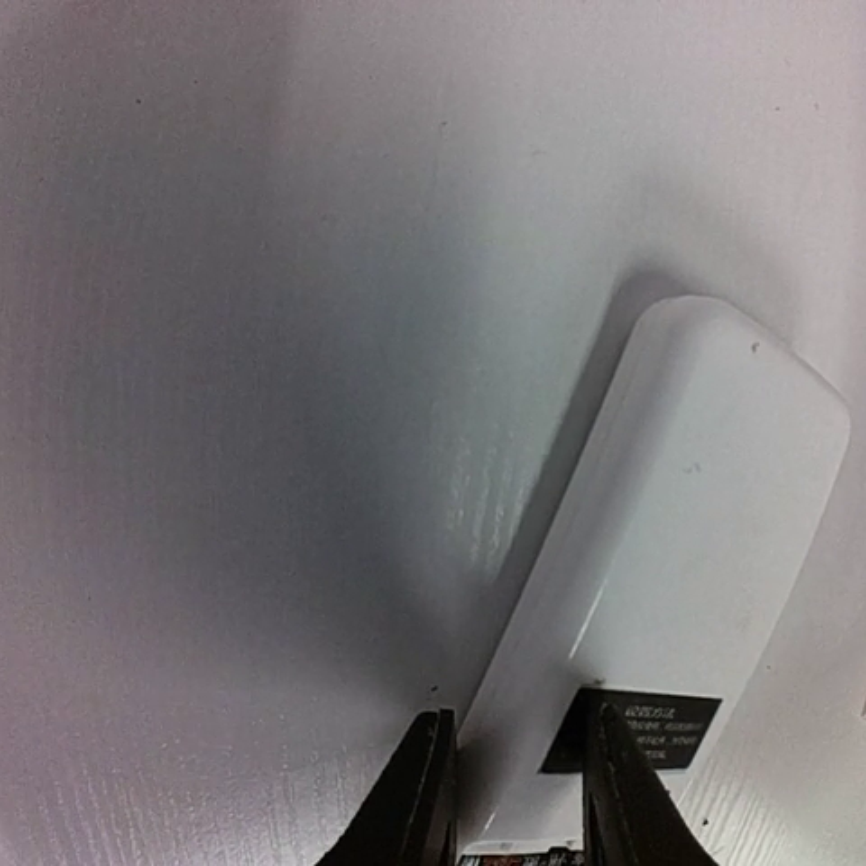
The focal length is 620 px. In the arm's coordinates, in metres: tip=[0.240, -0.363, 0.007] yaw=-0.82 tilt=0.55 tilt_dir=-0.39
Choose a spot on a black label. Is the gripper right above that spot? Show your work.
Black label: pixel (657, 731)
Where the gripper would land: (516, 739)
Offset right in the image ≈ 0.026 m
Offset up in the image ≈ -0.005 m
Image right, in the arm's axes = (cos(yaw), sin(yaw)) = (cos(-0.82), sin(-0.82)) = (0.682, -0.731)
Image up, in the arm's axes = (-sin(yaw), cos(yaw)) = (0.731, 0.682)
Move = offset right × image right + offset up × image up = 0.026 × (0.682, -0.731) + (-0.005) × (0.731, 0.682) = (0.014, -0.022) m
Target = tip + move = (0.240, -0.363) + (0.014, -0.022) = (0.254, -0.385) m
Distance to move = √(0.014² + (-0.022)²) = 0.026 m
Lined up (within 0.02 m)? 0.026 ≥ 0.02, so no
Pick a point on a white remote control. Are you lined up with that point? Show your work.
White remote control: pixel (679, 522)
Where the gripper would land: (516, 739)
Offset right in the image ≈ 0.024 m
Offset up in the image ≈ 0.038 m
Image right, in the arm's axes = (cos(yaw), sin(yaw)) = (cos(-0.82), sin(-0.82)) = (0.682, -0.731)
Image up, in the arm's axes = (-sin(yaw), cos(yaw)) = (0.731, 0.682)
Move = offset right × image right + offset up × image up = 0.024 × (0.682, -0.731) + 0.038 × (0.731, 0.682) = (0.044, 0.008) m
Target = tip + move = (0.240, -0.363) + (0.044, 0.008) = (0.284, -0.355) m
Distance to move = √(0.044² + 0.008²) = 0.045 m
Lined up (within 0.02 m)? 0.045 ≥ 0.02, so no
